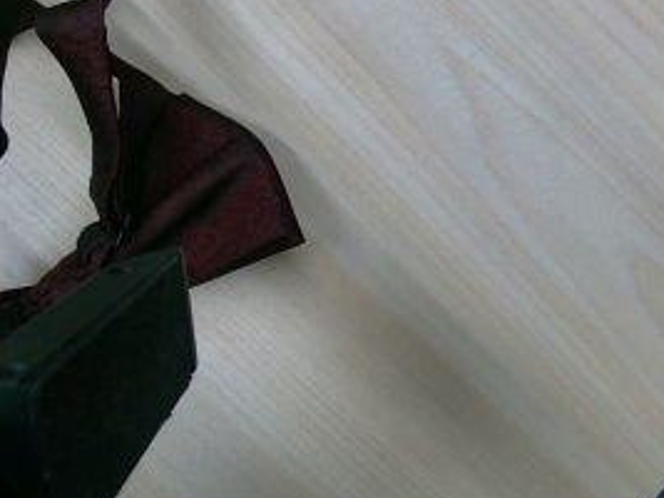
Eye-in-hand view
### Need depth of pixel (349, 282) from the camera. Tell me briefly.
The camera depth at pixel (349, 282) is 16.4 cm.

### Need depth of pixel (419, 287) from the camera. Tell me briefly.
The camera depth at pixel (419, 287) is 16.4 cm.

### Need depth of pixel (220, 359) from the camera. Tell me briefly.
The camera depth at pixel (220, 359) is 16.6 cm.

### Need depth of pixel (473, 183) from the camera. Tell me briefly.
The camera depth at pixel (473, 183) is 16.3 cm.

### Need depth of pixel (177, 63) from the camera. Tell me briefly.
The camera depth at pixel (177, 63) is 16.6 cm.

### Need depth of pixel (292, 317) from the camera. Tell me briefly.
The camera depth at pixel (292, 317) is 16.5 cm.

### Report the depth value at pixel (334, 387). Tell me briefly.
The depth of pixel (334, 387) is 16.4 cm.

